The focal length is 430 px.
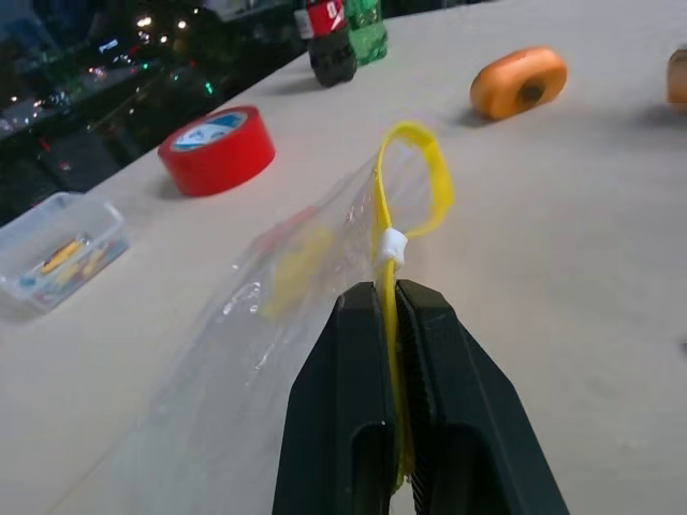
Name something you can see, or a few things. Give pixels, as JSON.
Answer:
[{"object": "clear plastic bag", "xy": [231, 355]}]

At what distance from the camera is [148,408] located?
20.7cm

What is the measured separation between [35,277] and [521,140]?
396 millimetres

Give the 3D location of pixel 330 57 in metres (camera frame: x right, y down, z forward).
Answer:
(-0.018, -0.248, 0.509)

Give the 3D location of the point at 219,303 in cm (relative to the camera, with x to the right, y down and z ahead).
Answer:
(-7.7, 2.5, 25.9)

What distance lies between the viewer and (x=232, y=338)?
0.229 metres

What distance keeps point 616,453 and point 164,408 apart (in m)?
0.187

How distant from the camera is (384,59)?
56.9 cm

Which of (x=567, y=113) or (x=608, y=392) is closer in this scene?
(x=608, y=392)

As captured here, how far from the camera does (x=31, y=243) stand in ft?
1.319

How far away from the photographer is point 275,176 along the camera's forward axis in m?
0.390

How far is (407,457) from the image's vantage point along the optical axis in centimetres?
7.0

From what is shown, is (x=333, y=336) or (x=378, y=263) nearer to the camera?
(x=333, y=336)

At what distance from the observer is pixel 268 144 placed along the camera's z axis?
418mm

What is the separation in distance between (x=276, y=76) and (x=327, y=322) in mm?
686

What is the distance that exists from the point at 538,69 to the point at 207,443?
1.081ft

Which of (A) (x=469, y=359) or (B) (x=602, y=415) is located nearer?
(A) (x=469, y=359)

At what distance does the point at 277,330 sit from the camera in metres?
0.222
